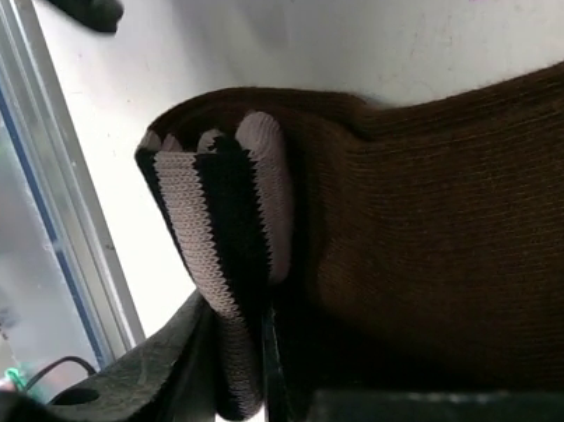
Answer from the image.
**Question:** Work out how far the gripper fingertips are from the dark brown sock @ (500,234). (Unit: centimeters)
**Answer:** 7.9

